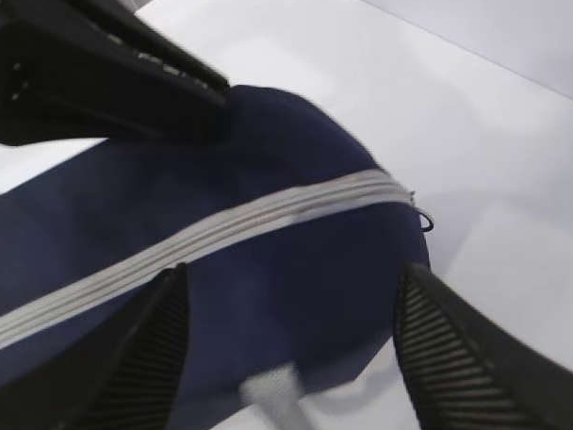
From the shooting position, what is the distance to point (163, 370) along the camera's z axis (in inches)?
4.00

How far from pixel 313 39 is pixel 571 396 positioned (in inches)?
21.76

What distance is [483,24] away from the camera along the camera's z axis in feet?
1.506

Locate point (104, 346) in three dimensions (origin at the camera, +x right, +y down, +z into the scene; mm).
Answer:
(-31, 23, 82)

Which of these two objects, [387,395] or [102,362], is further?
[387,395]

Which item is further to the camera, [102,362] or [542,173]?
[542,173]

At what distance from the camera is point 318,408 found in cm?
37.4

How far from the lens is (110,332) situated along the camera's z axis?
0.086 m

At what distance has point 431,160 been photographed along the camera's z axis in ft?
1.487

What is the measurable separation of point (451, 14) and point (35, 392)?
20.52 inches

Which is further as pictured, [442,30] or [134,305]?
[442,30]

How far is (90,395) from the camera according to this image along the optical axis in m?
0.068

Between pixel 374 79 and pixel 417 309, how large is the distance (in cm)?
45.2

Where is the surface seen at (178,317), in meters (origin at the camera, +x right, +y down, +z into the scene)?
(-0.025, 0.024, 0.110)

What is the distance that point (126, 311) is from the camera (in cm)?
9.4

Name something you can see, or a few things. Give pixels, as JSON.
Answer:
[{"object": "grey strap handle", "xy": [273, 398]}, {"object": "bag", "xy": [301, 300]}]

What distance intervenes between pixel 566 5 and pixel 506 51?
0.276 ft

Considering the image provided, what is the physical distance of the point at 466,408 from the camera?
78 mm
